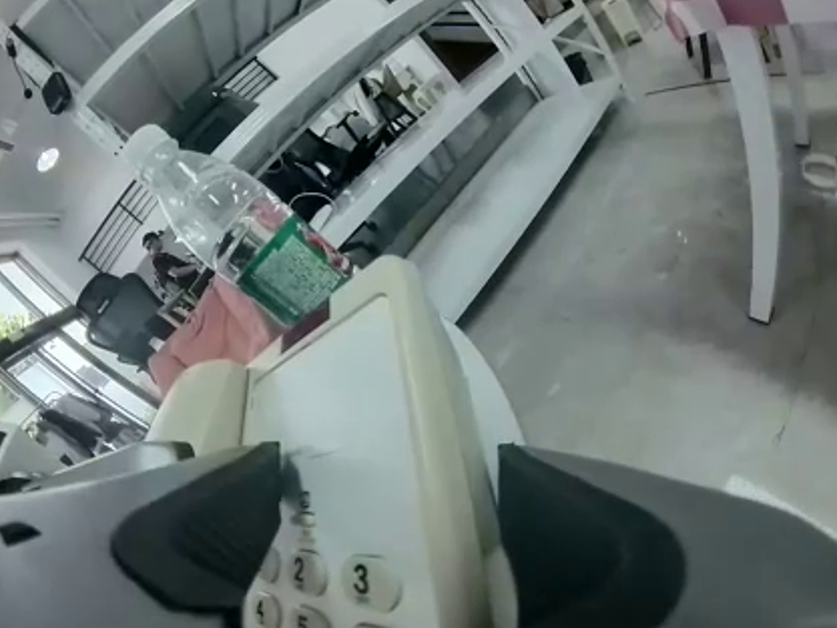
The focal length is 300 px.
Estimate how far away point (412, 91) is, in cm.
353.6
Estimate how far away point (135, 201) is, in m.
5.419
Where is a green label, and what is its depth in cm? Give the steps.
Location: (288, 277)
Opposite edges: (261, 304), (316, 249)
Apparent span = √((316 - 261)² + (304 - 249)²) = 78 px
True span ≈ 4.8 cm
Depth = focal length · true span / apparent span = 300 · 4.8 / 78 = 18.5 cm
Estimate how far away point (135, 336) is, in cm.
154.5
